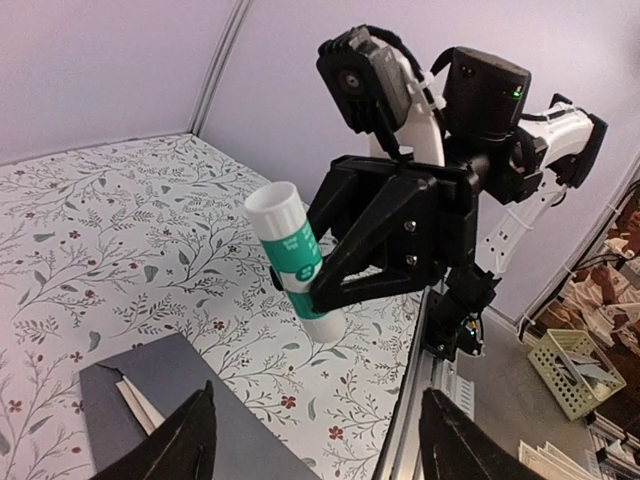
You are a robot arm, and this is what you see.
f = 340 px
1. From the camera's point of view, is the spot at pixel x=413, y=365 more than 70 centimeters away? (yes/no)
No
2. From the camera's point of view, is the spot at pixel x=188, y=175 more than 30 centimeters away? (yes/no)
Yes
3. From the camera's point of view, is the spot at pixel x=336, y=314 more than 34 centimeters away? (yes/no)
No
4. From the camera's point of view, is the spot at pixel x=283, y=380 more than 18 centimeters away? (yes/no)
Yes
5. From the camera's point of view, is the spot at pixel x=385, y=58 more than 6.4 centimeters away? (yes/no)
Yes
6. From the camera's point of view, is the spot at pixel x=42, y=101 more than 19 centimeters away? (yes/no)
Yes
